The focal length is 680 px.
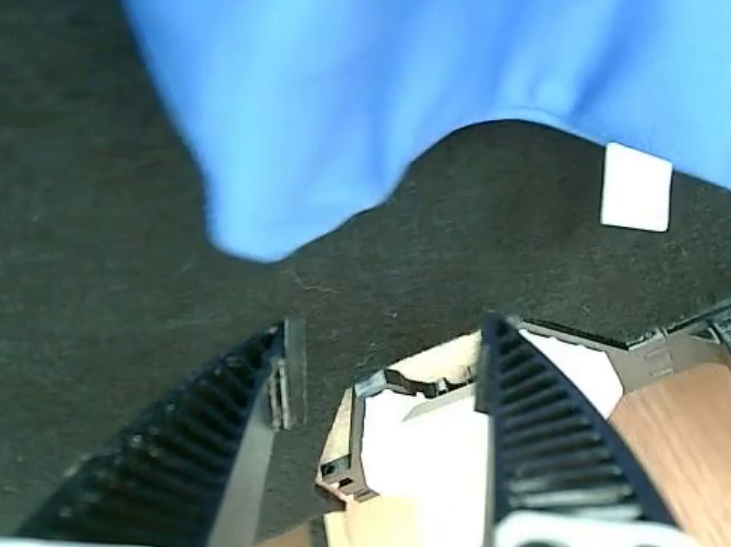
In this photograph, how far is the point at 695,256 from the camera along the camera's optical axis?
10.24 inches

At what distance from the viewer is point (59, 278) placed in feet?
0.629

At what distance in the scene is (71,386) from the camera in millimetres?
224

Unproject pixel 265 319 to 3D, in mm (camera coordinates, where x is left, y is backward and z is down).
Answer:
(33, -224, 15)

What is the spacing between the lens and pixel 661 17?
157 mm

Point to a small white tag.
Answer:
(638, 187)

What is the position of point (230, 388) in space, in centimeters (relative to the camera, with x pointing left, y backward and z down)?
(2.2, -11.2, 1.9)

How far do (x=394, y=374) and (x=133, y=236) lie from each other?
4.70 inches

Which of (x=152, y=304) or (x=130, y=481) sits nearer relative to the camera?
(x=130, y=481)

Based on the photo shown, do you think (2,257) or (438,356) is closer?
(2,257)

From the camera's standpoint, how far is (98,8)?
0.464ft

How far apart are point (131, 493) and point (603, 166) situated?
0.177 meters

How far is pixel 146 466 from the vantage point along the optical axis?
92 millimetres

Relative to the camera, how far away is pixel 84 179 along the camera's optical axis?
0.171 meters

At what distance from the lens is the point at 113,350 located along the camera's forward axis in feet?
0.712

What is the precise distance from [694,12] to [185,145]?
4.90 inches

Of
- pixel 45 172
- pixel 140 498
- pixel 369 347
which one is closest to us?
pixel 140 498

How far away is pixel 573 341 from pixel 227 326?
0.458 ft
